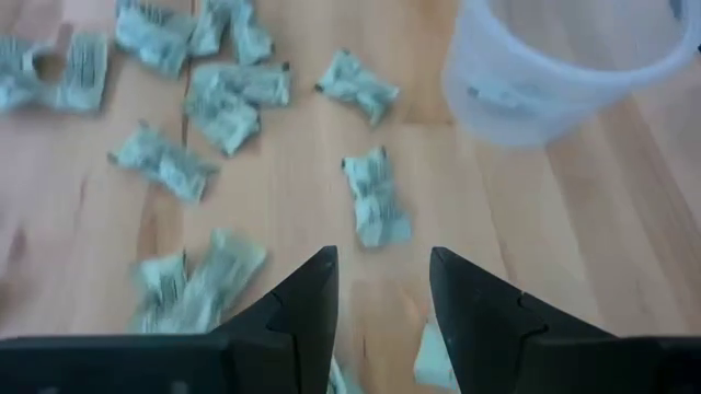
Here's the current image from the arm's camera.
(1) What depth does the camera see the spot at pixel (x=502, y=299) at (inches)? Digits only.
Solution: 2.8
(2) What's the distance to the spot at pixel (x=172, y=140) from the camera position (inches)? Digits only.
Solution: 8.3
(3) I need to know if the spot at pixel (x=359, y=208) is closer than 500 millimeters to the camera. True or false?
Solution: True
